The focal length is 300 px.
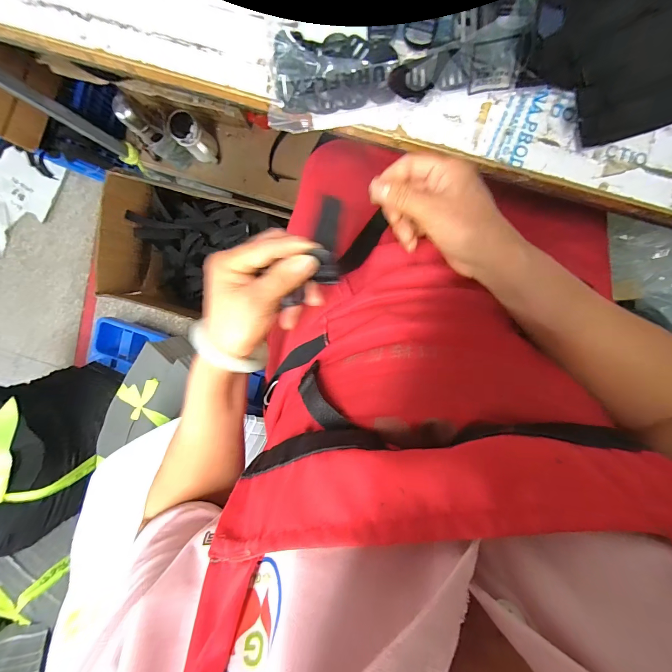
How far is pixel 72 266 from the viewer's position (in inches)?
47.01

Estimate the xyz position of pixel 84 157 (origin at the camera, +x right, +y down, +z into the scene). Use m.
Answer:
(-0.733, -0.521, 0.868)

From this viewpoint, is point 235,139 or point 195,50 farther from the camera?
point 235,139

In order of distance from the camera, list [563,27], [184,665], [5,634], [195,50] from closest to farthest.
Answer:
1. [184,665]
2. [563,27]
3. [195,50]
4. [5,634]

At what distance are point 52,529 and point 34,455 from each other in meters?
0.280

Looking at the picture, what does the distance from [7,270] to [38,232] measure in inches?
8.50

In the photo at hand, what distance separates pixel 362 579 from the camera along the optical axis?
0.141 meters

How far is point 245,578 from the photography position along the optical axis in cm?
14.9

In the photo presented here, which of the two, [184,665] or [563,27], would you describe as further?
[563,27]

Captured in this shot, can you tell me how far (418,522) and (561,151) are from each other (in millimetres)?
391

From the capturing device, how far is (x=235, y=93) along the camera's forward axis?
34.6 cm

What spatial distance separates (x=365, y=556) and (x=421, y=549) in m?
0.028

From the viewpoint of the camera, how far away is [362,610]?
13.3 centimetres

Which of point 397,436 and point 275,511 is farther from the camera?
point 397,436

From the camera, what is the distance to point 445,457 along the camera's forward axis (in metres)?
0.152

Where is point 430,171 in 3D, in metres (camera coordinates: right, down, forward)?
(0.080, -0.140, 0.252)

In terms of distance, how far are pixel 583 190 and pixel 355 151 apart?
0.937 ft

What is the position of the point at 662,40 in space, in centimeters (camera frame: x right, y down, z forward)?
(30.5, -27.6, 27.8)

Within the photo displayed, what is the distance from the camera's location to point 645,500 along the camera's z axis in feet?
0.439

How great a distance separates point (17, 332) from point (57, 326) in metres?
0.158

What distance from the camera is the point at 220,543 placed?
166 millimetres

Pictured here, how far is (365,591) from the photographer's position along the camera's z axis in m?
0.138

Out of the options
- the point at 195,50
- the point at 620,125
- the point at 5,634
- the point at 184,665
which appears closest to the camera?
the point at 184,665
